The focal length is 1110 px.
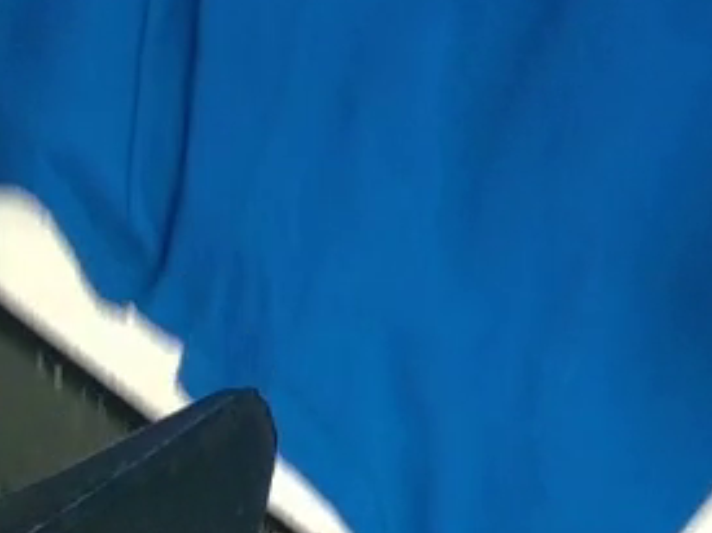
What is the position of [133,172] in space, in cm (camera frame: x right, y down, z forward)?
(-4.5, -2.0, 25.4)

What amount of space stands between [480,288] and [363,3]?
0.052 m

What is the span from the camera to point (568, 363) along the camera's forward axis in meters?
0.190

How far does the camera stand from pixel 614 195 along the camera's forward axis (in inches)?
6.65

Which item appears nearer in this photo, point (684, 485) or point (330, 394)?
point (684, 485)

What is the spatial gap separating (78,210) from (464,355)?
4.43 inches

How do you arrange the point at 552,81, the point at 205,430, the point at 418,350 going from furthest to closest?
the point at 418,350
the point at 552,81
the point at 205,430

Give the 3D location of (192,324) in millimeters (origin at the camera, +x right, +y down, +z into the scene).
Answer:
(-35, 13, 265)

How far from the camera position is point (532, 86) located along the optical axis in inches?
6.80

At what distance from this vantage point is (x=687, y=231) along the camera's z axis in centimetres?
16.2

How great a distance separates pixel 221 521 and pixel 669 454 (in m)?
0.080

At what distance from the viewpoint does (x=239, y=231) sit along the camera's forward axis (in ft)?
0.786

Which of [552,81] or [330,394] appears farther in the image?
[330,394]

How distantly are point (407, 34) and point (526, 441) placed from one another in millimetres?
76

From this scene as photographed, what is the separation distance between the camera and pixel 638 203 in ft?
0.546

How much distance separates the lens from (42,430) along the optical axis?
1.168ft

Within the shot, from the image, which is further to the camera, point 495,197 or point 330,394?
point 330,394

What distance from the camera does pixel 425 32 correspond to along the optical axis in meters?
0.183

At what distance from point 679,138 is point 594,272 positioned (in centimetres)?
2.9

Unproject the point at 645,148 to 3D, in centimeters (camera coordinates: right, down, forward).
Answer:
(4.3, -1.8, 16.2)

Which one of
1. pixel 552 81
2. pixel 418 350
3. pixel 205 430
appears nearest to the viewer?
pixel 205 430

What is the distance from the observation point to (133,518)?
117mm

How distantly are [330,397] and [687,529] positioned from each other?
0.084 meters
